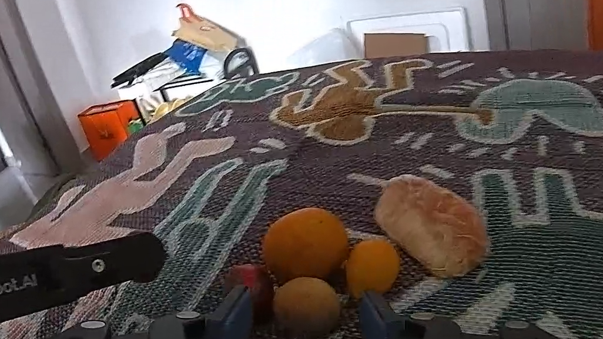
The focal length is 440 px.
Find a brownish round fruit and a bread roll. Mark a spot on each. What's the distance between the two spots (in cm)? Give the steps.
Brownish round fruit: pixel (307, 307), depth ≈ 16.8 cm
Bread roll: pixel (432, 235), depth ≈ 19.2 cm
Difference across the image ≈ 6.2 cm
Depth difference = 19.2 - 16.8 = 2.4 cm
Total distance = sqrt(difference across the image^2 + depth difference^2) = sqrt(6.2^2 + 2.4^2) = 6.6 cm
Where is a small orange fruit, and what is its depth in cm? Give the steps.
Location: (372, 268)
Opposite edges: (344, 273), (401, 260)
Span in the image = sqrt((401 - 344)^2 + (273 - 260)^2) = 58 px
Real span ≈ 2.5 cm
Distance from the camera = focal length * real span / span in the image = 440 * 2.5 / 58 = 19.0 cm
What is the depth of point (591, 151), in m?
0.23
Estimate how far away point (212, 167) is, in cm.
32.9
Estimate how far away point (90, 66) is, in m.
2.34
